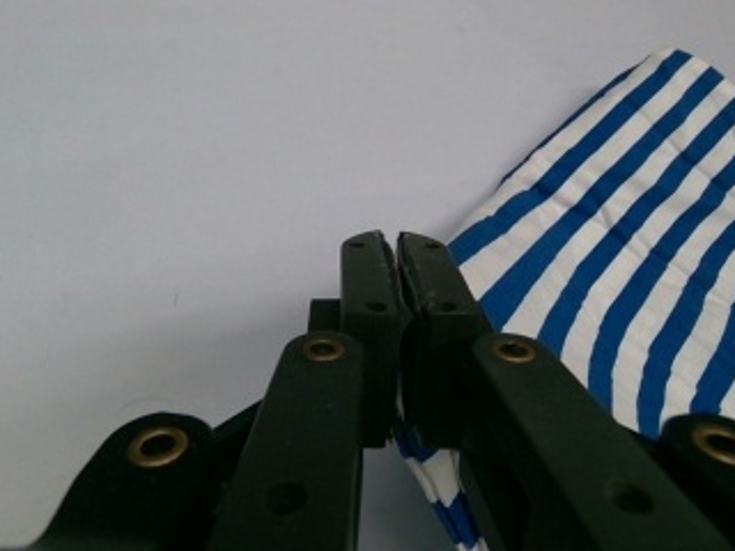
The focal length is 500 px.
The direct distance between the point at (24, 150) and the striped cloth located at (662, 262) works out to 258 millimeters.
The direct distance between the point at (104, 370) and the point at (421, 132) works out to 169 millimeters.
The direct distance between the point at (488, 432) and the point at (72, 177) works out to 171 millimeters.
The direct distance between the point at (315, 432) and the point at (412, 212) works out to 158 millimeters.
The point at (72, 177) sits 176 millimeters from the camera.
